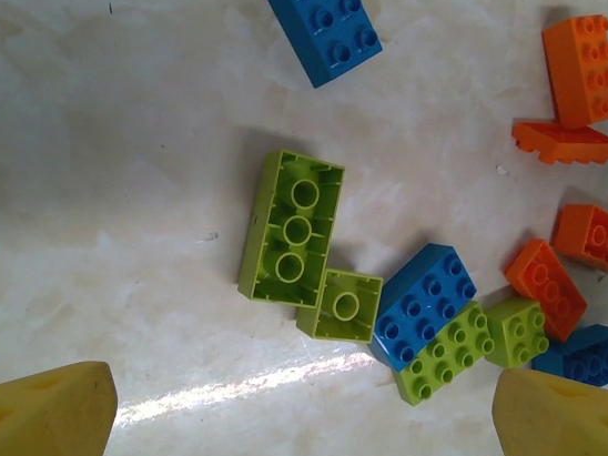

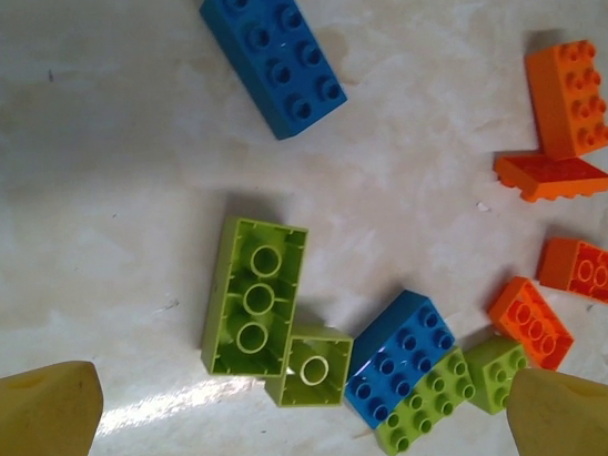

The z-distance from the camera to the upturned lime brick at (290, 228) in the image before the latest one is 7.5 inches.
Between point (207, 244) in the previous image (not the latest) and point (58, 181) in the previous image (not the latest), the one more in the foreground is point (58, 181) in the previous image (not the latest).
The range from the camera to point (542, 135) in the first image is 9.7 inches.
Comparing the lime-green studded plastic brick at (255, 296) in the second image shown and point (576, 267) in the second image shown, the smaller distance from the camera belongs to the lime-green studded plastic brick at (255, 296) in the second image shown.
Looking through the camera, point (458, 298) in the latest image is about 9.9 inches away.
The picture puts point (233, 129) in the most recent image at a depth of 7.5 inches.
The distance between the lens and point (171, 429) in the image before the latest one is 7.5 inches.
